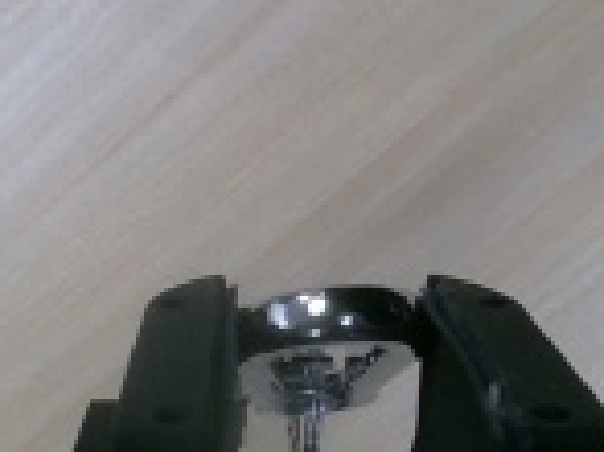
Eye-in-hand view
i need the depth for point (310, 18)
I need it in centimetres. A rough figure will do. 23 cm, roughly.
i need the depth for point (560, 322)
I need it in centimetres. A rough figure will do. 25 cm, roughly.
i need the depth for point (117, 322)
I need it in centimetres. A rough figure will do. 23 cm, roughly.
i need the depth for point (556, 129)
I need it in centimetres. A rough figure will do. 24 cm, roughly.
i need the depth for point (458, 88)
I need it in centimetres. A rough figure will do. 23 cm, roughly.
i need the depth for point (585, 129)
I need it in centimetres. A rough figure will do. 24 cm, roughly.
